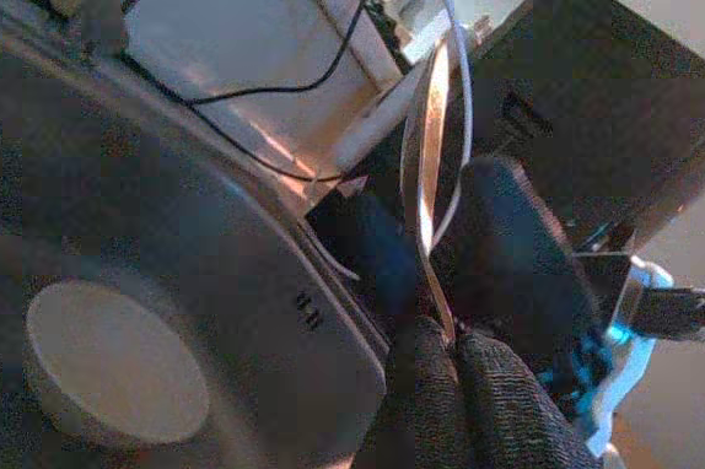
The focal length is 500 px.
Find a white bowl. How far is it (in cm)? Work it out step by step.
Position in the image: (111, 361)
Edge pixels: (26, 339), (209, 400)
Size in the image = sqrt((209 - 26)**2 + (400 - 339)**2) = 193 px
Physical size ~ 15.2 cm
Distance = focal length * physical size / size in the image = 500 * 15.2 / 193 = 39.4 cm
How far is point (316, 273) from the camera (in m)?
0.528
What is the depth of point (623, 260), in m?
0.195
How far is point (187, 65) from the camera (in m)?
0.541
